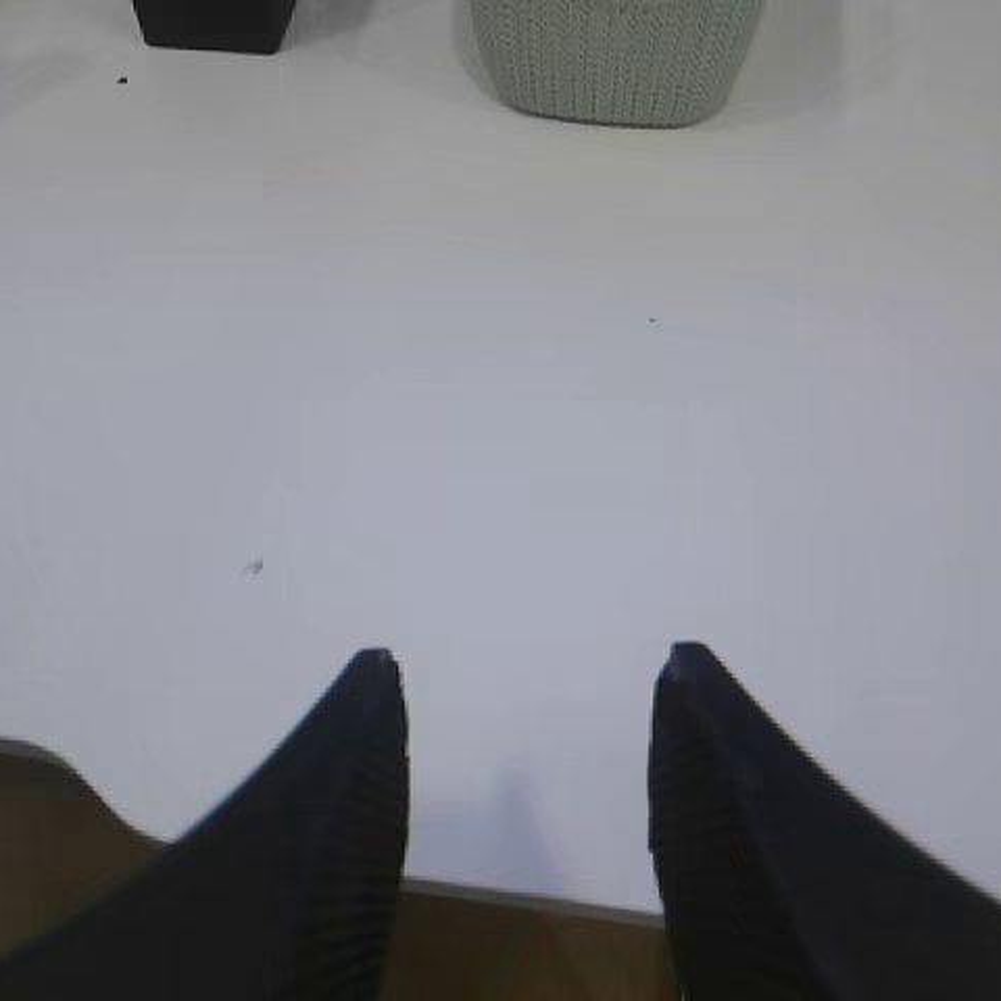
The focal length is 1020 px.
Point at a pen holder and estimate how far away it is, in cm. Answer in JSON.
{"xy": [651, 63], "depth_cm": 48.8}
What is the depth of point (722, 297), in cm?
45.8
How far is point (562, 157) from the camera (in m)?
0.511
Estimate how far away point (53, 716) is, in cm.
34.1
